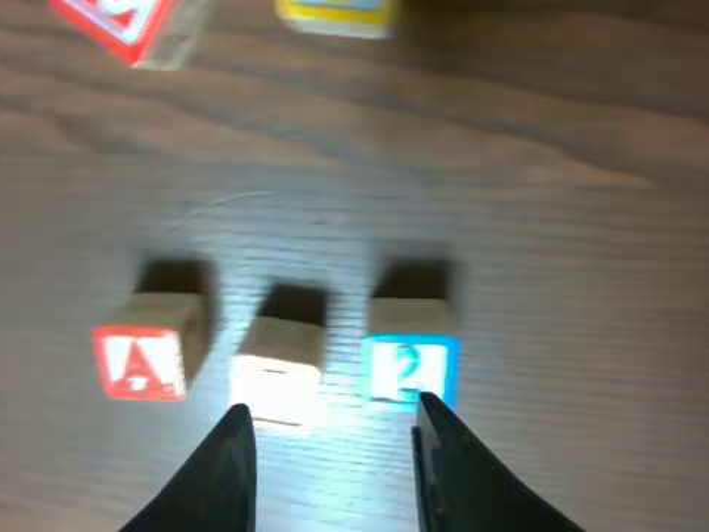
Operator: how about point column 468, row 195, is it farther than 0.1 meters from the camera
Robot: yep
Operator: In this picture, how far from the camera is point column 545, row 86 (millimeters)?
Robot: 159 millimeters
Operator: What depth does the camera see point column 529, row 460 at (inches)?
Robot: 8.2 inches
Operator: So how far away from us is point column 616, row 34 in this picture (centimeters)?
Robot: 15.4 centimeters
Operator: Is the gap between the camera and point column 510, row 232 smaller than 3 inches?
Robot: nope
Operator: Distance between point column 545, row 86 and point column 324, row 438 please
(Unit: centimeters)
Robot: 16.0 centimeters
